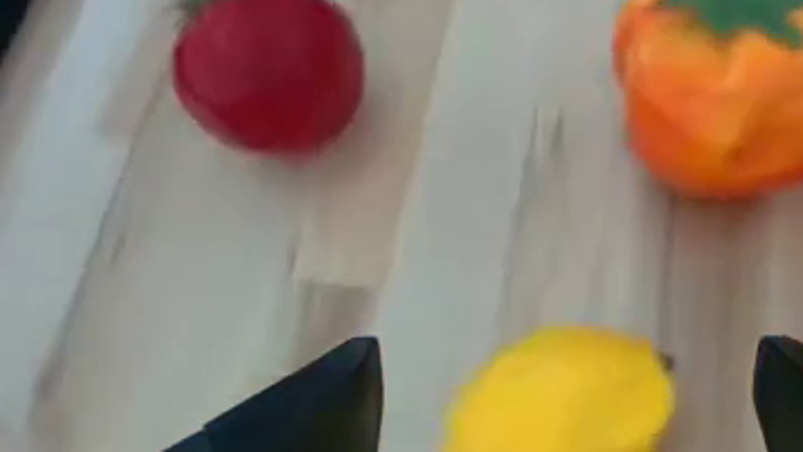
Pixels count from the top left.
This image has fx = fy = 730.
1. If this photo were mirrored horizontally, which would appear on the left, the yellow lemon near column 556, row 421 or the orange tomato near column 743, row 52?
the orange tomato
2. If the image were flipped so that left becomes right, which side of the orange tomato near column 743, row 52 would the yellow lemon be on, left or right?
right
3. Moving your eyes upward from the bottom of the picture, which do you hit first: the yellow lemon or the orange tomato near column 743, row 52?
the yellow lemon
